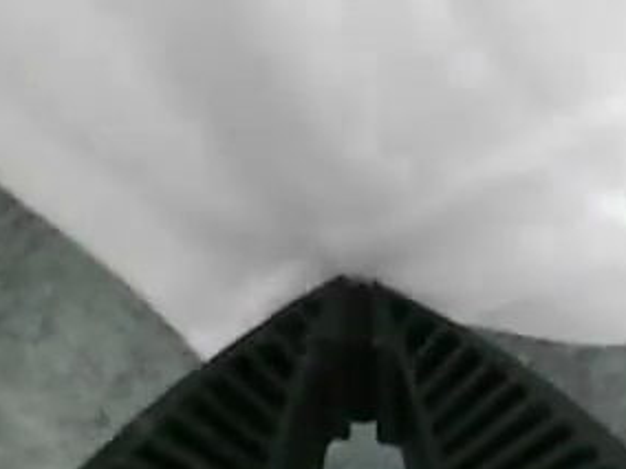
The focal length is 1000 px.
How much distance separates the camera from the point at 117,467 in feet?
0.327

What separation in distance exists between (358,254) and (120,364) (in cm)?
4.2

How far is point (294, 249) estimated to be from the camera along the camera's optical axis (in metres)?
0.136

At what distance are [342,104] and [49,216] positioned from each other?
0.142ft

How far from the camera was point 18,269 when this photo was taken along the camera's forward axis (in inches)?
5.73

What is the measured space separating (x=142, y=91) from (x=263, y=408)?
44mm

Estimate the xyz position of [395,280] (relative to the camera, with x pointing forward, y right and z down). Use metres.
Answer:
(0.134, 0.011, 0.006)

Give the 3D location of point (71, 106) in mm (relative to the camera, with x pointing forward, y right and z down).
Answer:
(130, -30, -16)

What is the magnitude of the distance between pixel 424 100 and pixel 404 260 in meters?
0.023

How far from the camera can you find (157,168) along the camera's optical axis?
133mm

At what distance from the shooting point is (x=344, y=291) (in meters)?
0.130

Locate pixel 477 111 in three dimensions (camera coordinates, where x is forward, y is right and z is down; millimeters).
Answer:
(119, 20, -15)

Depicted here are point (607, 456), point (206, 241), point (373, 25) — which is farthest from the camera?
point (206, 241)

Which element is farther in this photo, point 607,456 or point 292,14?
point 292,14

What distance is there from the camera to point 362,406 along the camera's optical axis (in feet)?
0.418

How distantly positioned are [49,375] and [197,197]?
41 millimetres

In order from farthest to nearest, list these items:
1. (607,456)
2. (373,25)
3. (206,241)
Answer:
(206,241) → (373,25) → (607,456)

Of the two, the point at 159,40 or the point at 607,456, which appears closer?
the point at 607,456

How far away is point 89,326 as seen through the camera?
150 millimetres

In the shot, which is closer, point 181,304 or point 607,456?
point 607,456

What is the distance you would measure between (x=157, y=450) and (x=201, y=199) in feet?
0.136

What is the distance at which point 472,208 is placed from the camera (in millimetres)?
126

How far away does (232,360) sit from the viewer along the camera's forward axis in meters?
0.117
